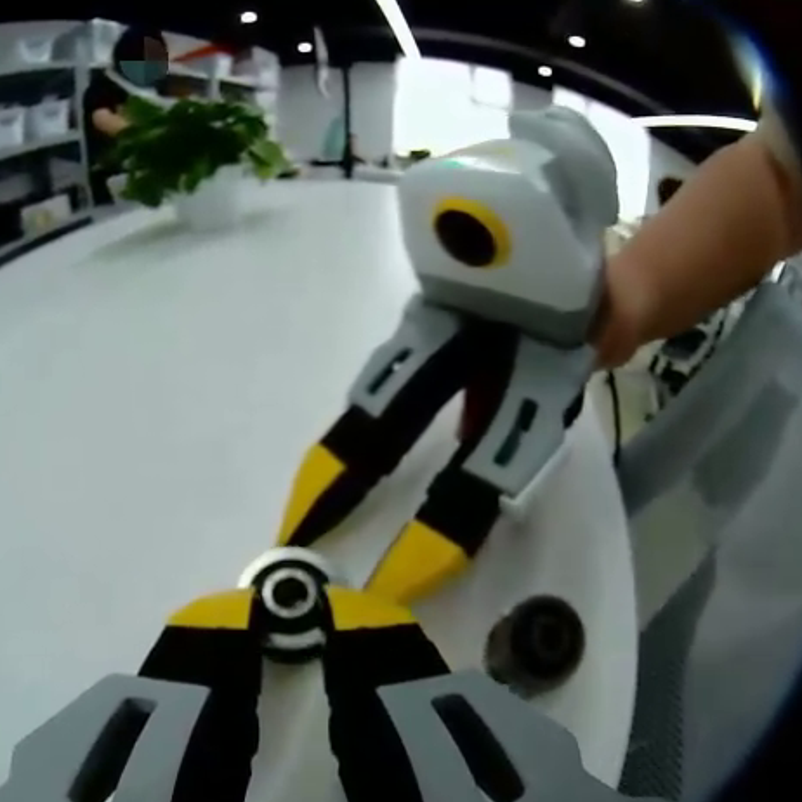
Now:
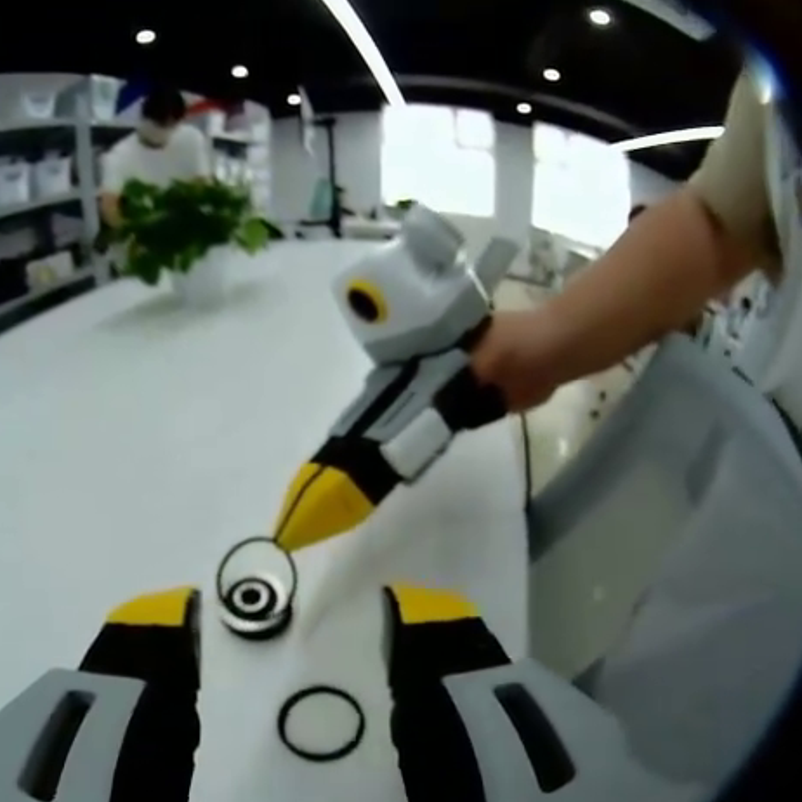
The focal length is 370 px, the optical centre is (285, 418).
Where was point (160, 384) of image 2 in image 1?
[160, 305]
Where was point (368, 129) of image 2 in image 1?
[382, 80]
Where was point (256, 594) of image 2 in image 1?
[305, 586]
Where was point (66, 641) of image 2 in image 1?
[26, 647]
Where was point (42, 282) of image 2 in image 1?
[37, 225]
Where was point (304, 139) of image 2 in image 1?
[318, 80]
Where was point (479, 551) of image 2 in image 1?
[574, 516]
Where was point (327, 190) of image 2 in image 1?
[341, 131]
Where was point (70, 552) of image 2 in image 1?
[34, 516]
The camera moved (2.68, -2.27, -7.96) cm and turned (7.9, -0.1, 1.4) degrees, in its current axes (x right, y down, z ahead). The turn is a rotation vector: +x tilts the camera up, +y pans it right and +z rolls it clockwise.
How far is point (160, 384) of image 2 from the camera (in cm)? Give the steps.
Match in image 1: (160, 305)
Lens distortion: too large to triangulate
Depth ≈ 46.6 cm
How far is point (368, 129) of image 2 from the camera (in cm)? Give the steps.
Match in image 1: (382, 80)
Lens distortion: too large to triangulate
Depth ≈ 390.4 cm
